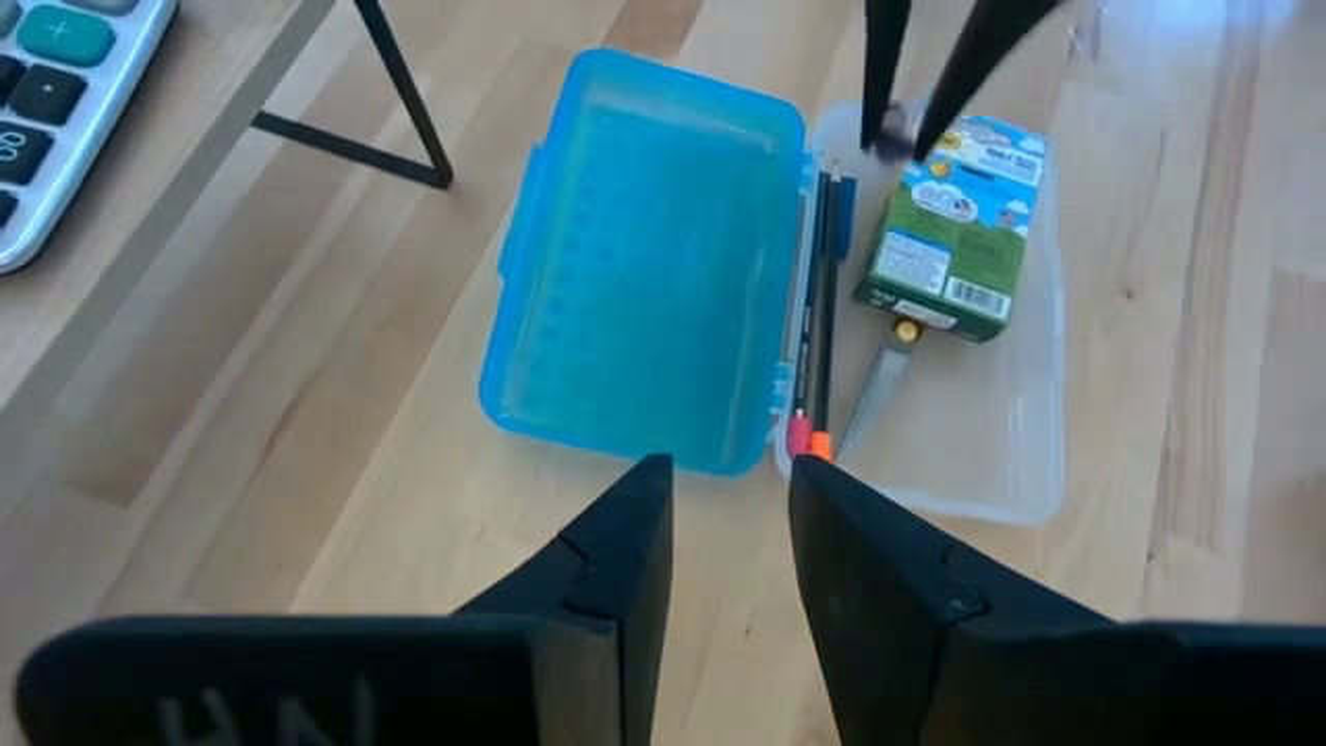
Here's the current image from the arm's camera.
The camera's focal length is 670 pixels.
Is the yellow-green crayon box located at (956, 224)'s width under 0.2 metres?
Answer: Yes.
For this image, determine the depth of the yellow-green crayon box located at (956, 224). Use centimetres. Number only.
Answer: 34.0
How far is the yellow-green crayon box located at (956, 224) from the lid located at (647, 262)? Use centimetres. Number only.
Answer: 16.0
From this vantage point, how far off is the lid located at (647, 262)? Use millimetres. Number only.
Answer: 361
